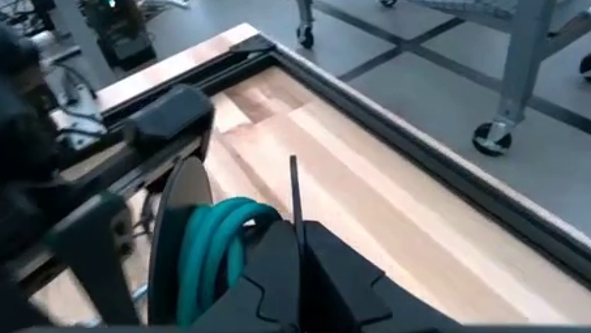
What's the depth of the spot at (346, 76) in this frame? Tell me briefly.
The camera is separated from the spot at (346, 76) by 2076 millimetres.
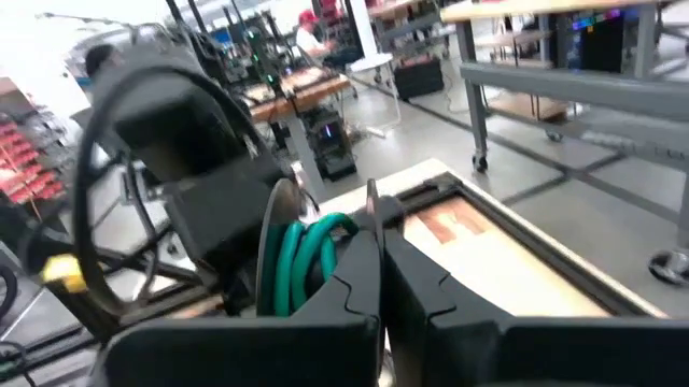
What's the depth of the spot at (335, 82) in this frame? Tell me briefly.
The camera is separated from the spot at (335, 82) by 2142 millimetres.
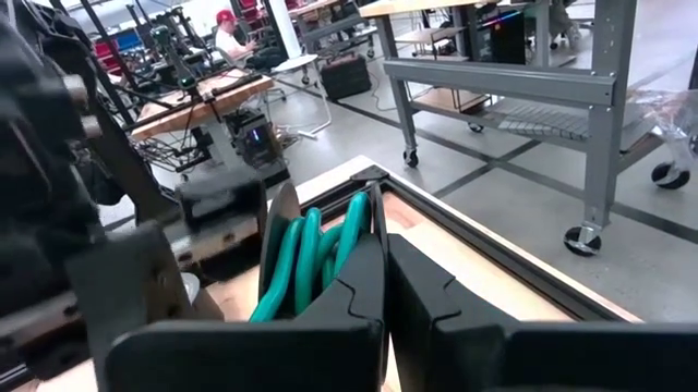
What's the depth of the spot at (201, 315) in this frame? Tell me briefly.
The camera is separated from the spot at (201, 315) by 464 millimetres.
